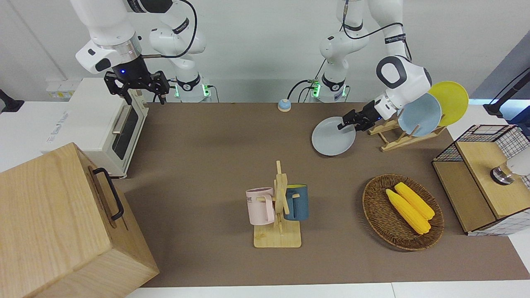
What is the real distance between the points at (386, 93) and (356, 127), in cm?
20.1
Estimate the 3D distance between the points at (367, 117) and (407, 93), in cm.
15.4
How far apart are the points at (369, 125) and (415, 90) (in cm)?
22.7
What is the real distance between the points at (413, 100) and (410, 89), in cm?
4.7
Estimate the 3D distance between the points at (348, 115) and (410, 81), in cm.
23.5
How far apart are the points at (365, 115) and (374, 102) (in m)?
0.06
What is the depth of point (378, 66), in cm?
89.3
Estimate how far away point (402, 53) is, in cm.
93.7
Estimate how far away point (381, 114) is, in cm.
88.2
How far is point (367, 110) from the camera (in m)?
0.95
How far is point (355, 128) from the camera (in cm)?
106.2
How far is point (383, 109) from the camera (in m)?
0.87
